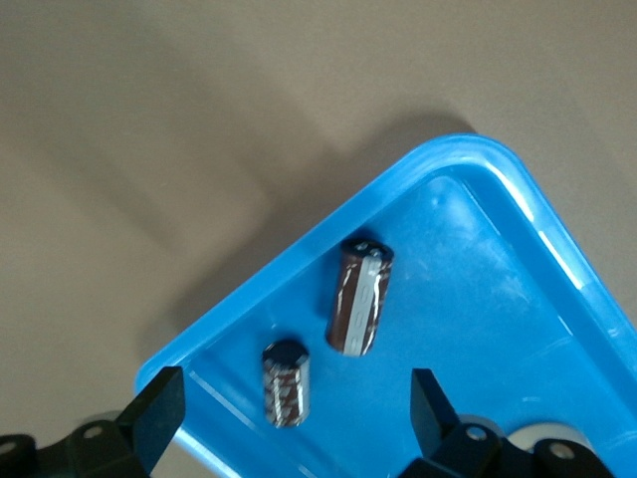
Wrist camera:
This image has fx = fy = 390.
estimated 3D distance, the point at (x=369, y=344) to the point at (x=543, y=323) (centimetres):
11
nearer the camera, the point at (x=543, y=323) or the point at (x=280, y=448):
point at (x=543, y=323)
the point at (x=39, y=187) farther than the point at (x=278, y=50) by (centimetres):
4
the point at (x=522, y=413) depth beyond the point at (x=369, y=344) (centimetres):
4
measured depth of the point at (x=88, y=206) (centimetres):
23
